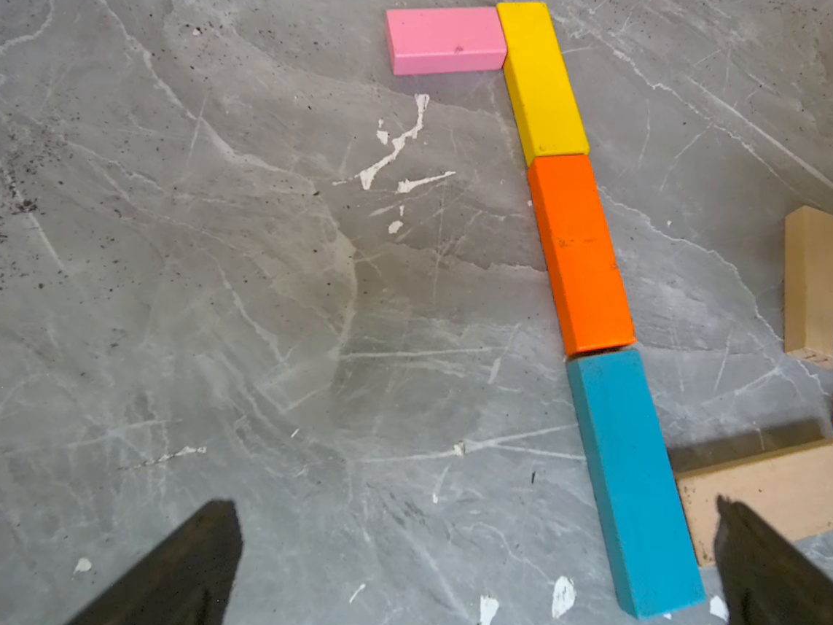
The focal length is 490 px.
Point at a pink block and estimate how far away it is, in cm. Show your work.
Pixel: (442, 39)
Opposite edges: (388, 43), (504, 37)
Size in the image = sqrt((504 - 388)**2 + (43 - 37)**2) = 116 px
Physical size ~ 6.1 cm
Distance = focal length * physical size / size in the image = 490 * 6.1 / 116 = 25.8 cm
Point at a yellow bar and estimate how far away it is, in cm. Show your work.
Pixel: (533, 70)
Opposite edges: (508, 88), (566, 73)
Size in the image = sqrt((566 - 508)**2 + (88 - 73)**2) = 60 px
Physical size ~ 3.2 cm
Distance = focal length * physical size / size in the image = 490 * 3.2 / 60 = 26.1 cm
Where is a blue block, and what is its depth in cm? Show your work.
Pixel: (655, 571)
Opposite edges: (594, 492), (672, 473)
Size in the image = sqrt((672 - 594)**2 + (492 - 473)**2) = 80 px
Physical size ~ 3.2 cm
Distance = focal length * physical size / size in the image = 490 * 3.2 / 80 = 19.6 cm
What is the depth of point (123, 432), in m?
0.178
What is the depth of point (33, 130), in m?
0.210
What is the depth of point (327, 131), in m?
0.237
